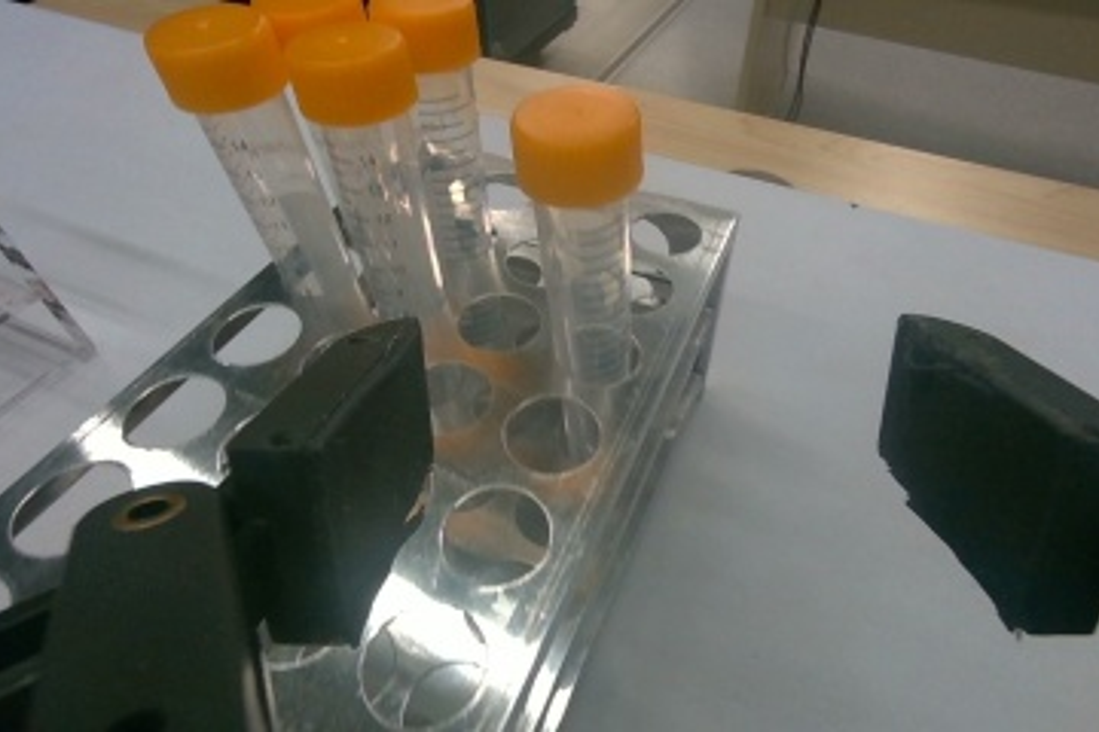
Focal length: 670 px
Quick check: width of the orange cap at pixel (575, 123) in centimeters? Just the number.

1.9

